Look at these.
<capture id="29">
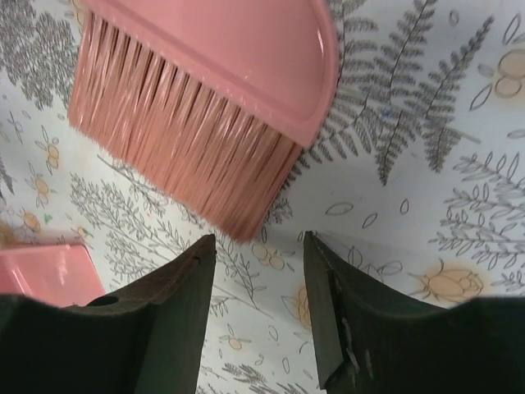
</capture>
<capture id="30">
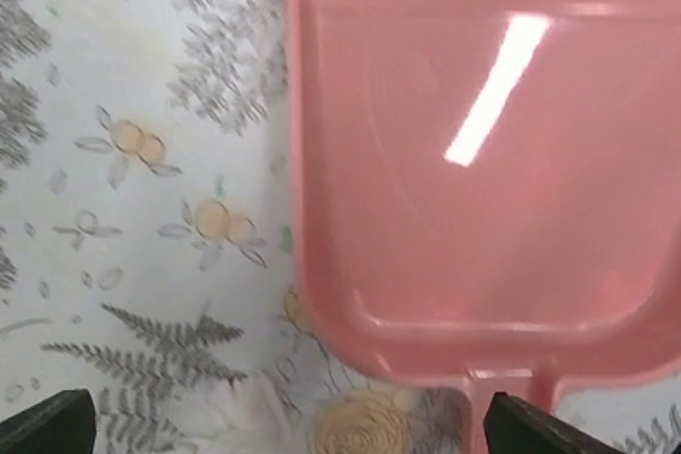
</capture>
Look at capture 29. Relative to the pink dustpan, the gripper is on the right.
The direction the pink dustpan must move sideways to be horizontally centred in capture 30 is left.
